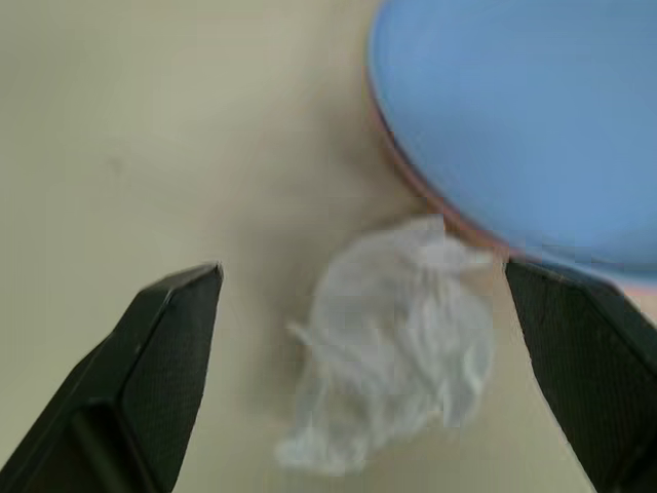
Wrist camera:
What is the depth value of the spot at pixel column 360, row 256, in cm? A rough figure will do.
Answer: About 14 centimeters
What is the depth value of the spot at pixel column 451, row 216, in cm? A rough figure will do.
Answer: About 15 centimeters
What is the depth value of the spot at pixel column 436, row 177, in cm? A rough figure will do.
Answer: About 16 centimeters
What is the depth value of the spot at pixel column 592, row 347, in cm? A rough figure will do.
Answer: About 7 centimeters
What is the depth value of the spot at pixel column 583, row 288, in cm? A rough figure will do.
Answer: About 7 centimeters
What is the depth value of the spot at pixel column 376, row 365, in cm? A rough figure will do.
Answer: About 12 centimeters
